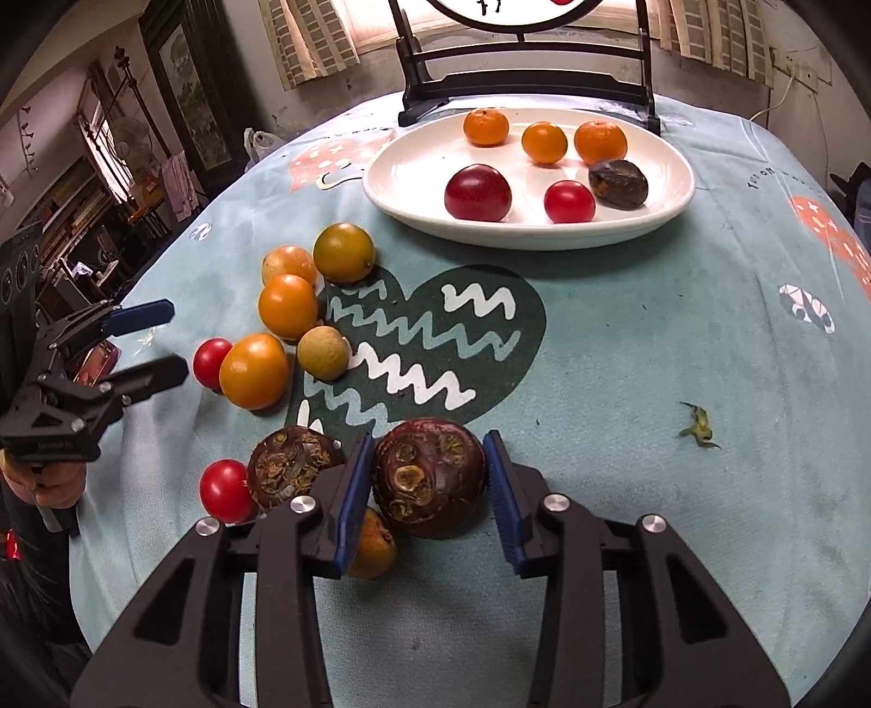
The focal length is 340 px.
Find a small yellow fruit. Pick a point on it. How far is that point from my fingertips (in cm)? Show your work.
Where the fingertips would meet: at (434, 448), depth ≈ 12.9 cm
Small yellow fruit: at (321, 350), depth ≈ 15.3 cm
Ahead = object depth - fingertip depth = 15.3 - 12.9 = 2.4 cm
Right of the fingertips ≈ -5.3 cm
Down from the fingertips ≈ -3.9 cm
Straight-line distance = √(ahead² + right² + down²) = √(2.4² + (-5.3)² + (-3.9)²) = 7.0 cm
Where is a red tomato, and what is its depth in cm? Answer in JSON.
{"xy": [225, 498], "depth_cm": 11.5}
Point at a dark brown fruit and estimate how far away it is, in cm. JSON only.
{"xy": [428, 472], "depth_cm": 10.4}
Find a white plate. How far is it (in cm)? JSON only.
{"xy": [406, 175], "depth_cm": 25.8}
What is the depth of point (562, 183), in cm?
16.2
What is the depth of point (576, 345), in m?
0.142
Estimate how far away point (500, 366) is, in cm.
14.6
